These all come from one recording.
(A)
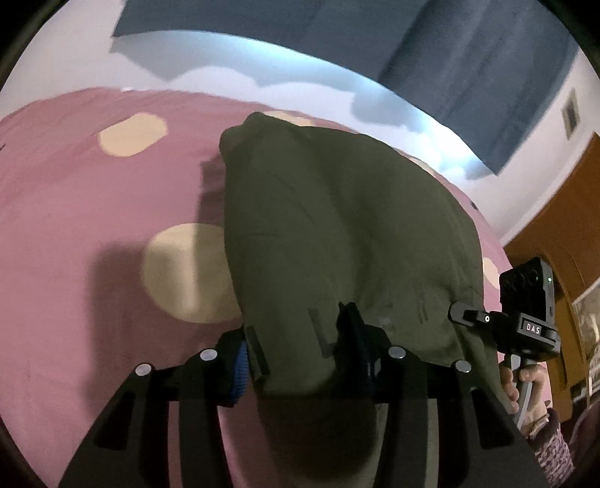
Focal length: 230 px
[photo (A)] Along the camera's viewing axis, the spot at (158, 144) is 20.7 centimetres out.
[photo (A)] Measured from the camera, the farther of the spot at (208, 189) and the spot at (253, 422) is the spot at (208, 189).
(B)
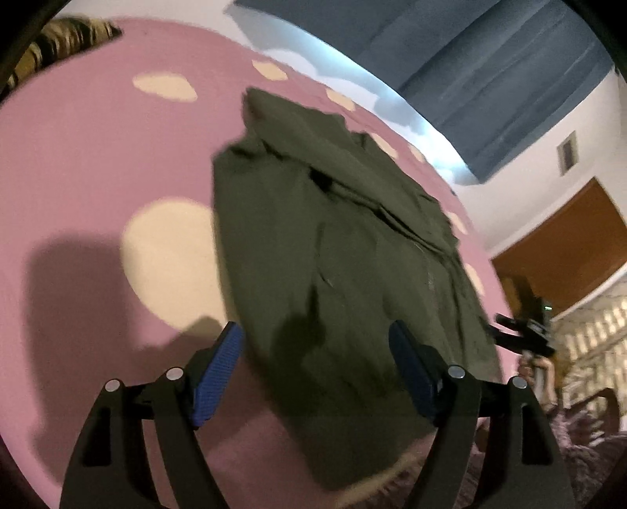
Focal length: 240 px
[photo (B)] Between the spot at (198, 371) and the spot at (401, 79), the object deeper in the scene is the spot at (401, 79).
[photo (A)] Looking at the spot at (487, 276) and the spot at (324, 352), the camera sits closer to the spot at (324, 352).
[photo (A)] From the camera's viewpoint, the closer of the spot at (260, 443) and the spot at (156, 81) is the spot at (260, 443).
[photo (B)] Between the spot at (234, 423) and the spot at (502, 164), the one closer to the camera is the spot at (234, 423).
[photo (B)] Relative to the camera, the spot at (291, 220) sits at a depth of 18.3 centimetres.
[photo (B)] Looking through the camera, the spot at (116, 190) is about 12.0 centimetres away.
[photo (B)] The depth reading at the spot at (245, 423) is 10.5 centimetres.
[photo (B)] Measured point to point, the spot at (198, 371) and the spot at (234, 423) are 6.0 centimetres apart.
